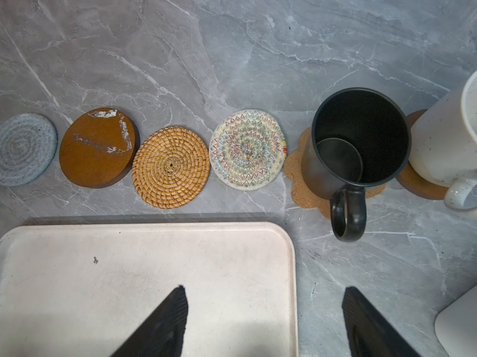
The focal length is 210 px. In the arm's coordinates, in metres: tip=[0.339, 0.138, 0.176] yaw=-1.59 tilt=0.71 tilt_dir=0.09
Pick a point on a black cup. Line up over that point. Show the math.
Black cup: pixel (356, 152)
Where the gripper would land: (278, 256)
Error right in the picture: about 0.100 m
Error up in the picture: about 0.117 m
Picture right, in the arm's axes = (cos(yaw), sin(yaw)) = (cos(-1.59), sin(-1.59)) = (-0.019, -1.000)
Picture up, in the arm's axes = (-sin(yaw), cos(yaw)) = (1.000, -0.019)
Move = error right * picture right + error up * picture up = 0.100 * (-0.019, -1.000) + 0.117 * (1.000, -0.019) = (0.115, -0.102) m
New position = tip + move = (0.339, 0.138) + (0.115, -0.102) = (0.454, 0.036) m
Distance to move = sqrt(0.115^2 + (-0.102)^2) = 0.154 m
Lined up to begin with (within 0.02 m)? 0.154 >= 0.02, so no
